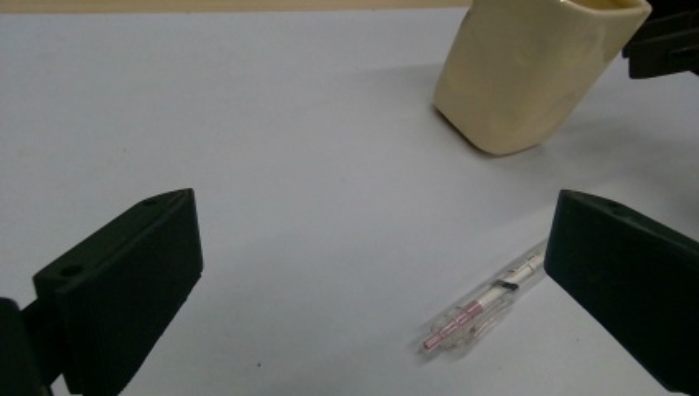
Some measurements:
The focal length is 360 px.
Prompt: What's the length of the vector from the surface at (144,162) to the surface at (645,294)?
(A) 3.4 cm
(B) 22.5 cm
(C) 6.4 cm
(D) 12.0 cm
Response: B

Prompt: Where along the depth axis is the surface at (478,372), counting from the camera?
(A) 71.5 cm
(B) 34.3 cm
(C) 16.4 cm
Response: C

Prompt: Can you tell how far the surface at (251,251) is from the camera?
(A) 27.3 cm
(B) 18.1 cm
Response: B

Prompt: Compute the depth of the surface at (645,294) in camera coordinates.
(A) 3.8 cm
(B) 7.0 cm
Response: B

